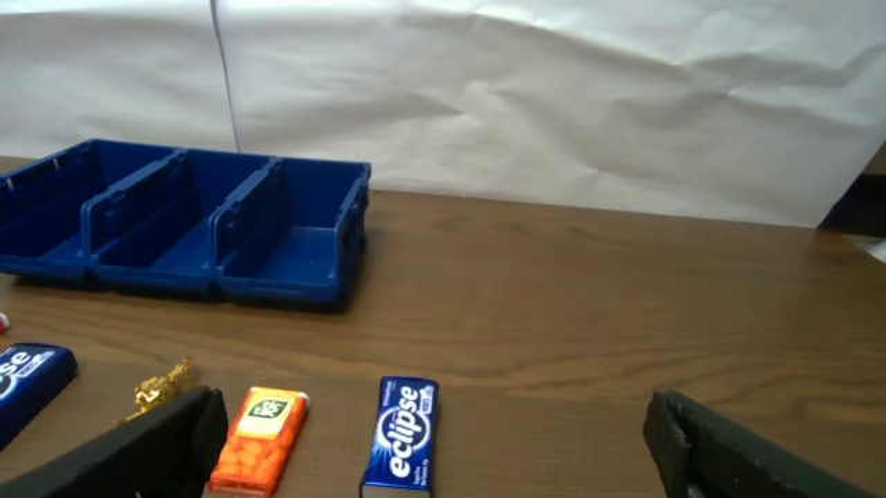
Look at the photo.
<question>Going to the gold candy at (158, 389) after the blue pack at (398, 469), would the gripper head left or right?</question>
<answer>left</answer>
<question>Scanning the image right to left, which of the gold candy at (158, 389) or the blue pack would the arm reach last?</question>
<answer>the gold candy</answer>
